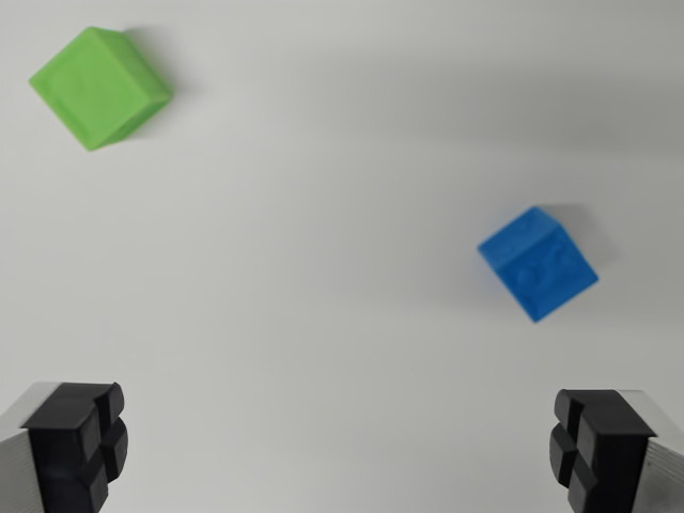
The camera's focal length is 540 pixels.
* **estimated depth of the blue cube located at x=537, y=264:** 37.8 cm.
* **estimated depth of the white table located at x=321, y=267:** 42.7 cm.
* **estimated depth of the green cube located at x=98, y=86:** 33.9 cm.
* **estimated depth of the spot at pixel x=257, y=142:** 39.7 cm.
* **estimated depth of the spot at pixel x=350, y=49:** 37.8 cm.
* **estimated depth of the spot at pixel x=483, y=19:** 37.3 cm.
